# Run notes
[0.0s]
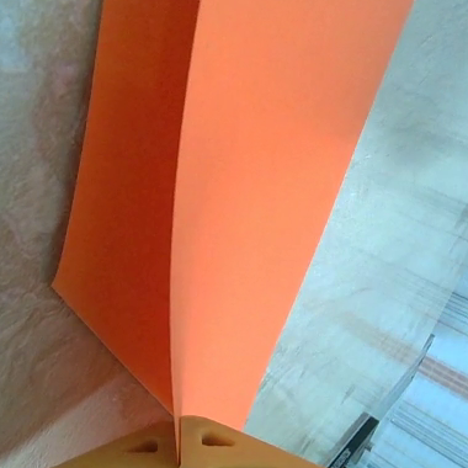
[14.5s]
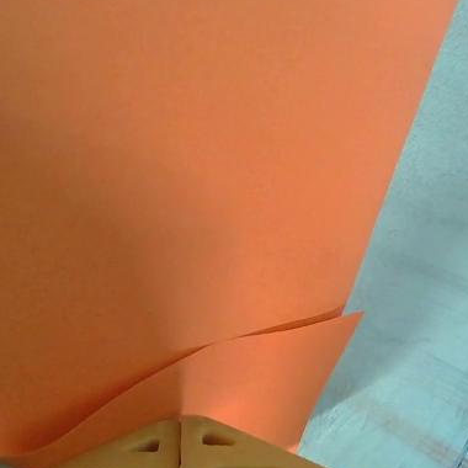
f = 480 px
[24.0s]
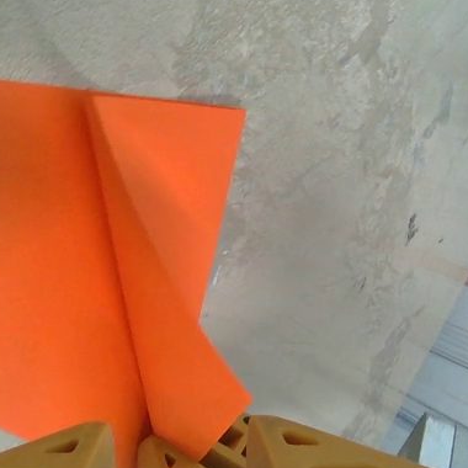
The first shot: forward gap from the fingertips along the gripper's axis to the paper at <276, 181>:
44 mm
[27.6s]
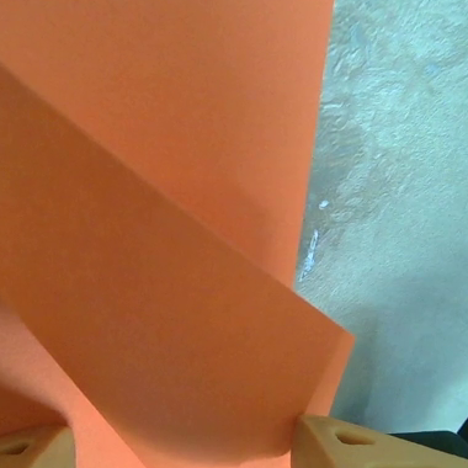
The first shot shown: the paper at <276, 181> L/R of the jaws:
right
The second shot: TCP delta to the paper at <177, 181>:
right 0 mm, up 52 mm, back 2 mm
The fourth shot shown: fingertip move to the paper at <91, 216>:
left 12 mm, up 48 mm, back 4 mm
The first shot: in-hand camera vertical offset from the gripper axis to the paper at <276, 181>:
up 39 mm
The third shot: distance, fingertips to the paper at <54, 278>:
71 mm
